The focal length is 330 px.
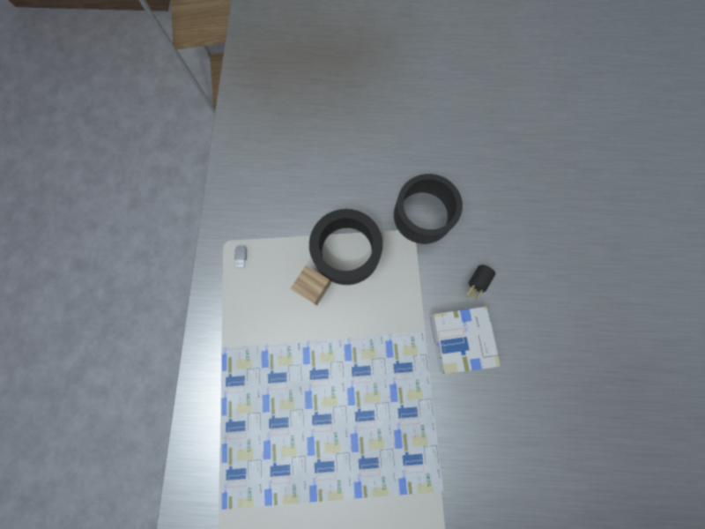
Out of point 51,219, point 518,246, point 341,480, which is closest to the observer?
point 341,480

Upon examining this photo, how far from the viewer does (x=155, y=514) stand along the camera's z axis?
1.064 m

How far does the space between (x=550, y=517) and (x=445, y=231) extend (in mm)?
404

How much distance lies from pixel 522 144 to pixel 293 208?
1.280ft

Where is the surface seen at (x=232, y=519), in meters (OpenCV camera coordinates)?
(-0.160, 0.338, 0.433)

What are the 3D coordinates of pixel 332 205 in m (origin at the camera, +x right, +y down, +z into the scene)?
(-0.032, -0.093, 0.520)

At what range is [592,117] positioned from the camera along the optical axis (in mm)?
546

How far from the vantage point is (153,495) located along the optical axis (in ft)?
3.527

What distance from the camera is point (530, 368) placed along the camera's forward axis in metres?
0.469

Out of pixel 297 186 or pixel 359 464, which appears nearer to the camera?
pixel 359 464

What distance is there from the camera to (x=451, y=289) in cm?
49.2

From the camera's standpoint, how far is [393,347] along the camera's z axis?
0.473 meters

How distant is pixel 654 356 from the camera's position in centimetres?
47.0

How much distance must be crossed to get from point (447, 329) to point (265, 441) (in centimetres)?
29.5

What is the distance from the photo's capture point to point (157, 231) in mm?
1253

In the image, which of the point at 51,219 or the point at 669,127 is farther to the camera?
the point at 51,219

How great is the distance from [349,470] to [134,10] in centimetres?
198.2
